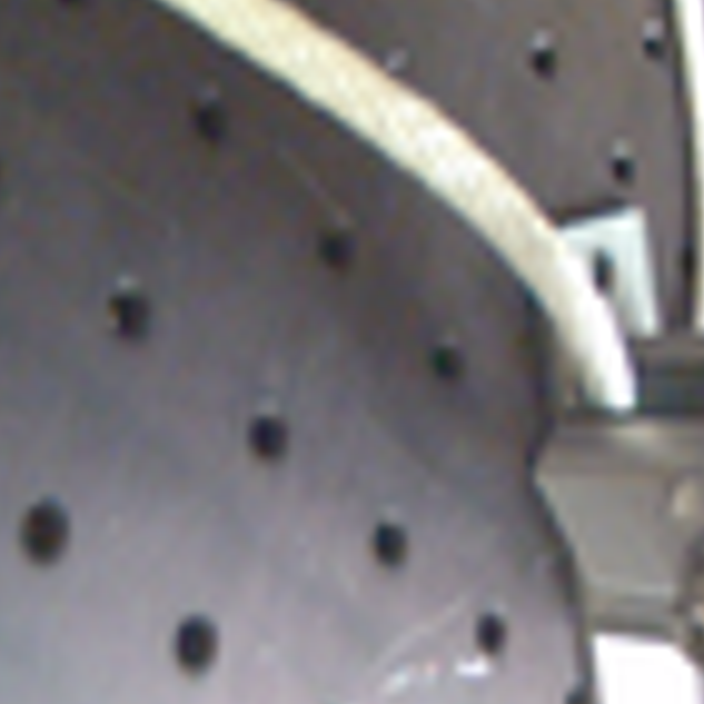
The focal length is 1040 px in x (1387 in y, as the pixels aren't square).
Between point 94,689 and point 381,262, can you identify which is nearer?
point 94,689

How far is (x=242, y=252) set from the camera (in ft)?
0.480

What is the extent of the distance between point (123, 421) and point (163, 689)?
0.027 meters

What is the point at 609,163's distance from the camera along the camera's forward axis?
0.635ft

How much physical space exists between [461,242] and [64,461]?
72 mm

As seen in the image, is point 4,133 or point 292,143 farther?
point 292,143

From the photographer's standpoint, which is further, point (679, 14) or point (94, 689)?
point (679, 14)

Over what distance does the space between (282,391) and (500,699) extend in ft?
0.183

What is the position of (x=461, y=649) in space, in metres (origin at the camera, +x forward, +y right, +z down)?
(0.164, 0.018, 0.036)

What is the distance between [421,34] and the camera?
6.63 inches

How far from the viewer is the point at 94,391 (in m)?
0.132

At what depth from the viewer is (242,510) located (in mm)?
143

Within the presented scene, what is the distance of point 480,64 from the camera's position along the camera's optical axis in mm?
175

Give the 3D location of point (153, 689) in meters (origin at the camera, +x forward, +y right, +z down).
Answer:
(0.133, -0.026, 0.033)

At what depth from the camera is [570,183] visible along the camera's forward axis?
18.7 cm

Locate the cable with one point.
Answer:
[312, 64]

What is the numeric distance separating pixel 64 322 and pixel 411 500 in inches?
2.30

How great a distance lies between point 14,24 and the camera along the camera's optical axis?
12.8 centimetres
